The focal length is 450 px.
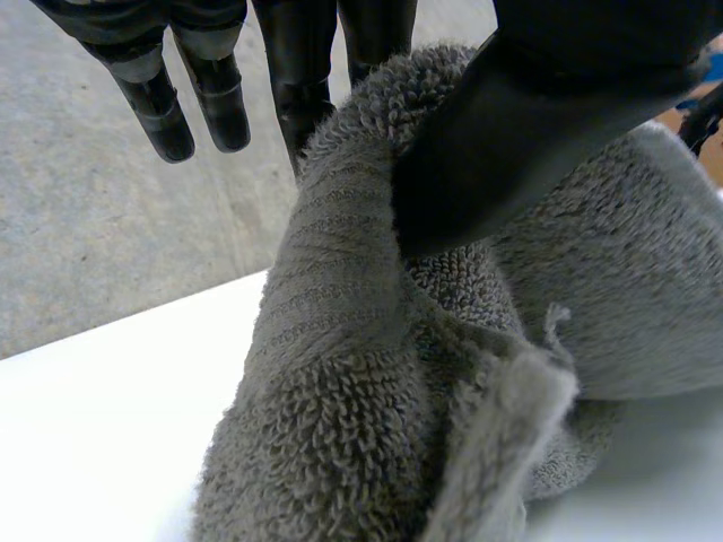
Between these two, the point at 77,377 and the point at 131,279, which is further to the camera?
the point at 131,279

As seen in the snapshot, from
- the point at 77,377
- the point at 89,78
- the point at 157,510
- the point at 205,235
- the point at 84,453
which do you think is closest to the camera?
the point at 157,510

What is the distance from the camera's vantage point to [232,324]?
536mm

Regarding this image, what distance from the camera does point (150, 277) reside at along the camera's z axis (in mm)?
669

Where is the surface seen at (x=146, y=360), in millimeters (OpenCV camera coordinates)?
(-237, 94, 483)

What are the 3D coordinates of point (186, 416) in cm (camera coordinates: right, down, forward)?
(-14.5, 11.7, 36.5)

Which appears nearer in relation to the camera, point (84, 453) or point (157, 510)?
point (157, 510)

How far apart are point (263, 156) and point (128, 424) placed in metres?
0.49

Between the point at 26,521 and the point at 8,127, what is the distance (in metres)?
0.49

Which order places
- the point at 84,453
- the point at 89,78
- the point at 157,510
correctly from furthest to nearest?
the point at 89,78 > the point at 84,453 > the point at 157,510

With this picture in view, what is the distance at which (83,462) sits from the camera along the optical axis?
32.8 centimetres

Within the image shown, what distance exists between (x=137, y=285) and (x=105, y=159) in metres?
0.18

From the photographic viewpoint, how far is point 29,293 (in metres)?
0.59

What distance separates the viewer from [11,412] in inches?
16.91

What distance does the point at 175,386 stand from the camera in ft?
1.36

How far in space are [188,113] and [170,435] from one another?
1.625 feet

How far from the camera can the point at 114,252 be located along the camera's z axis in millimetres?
637

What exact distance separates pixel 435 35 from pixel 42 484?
0.92 meters

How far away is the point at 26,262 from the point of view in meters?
0.58

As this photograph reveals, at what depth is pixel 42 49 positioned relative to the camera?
55.6cm

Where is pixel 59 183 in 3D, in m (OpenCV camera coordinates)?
(-0.406, -0.122, 0.588)

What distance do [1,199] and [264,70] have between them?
41.0 cm

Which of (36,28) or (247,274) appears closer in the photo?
(36,28)
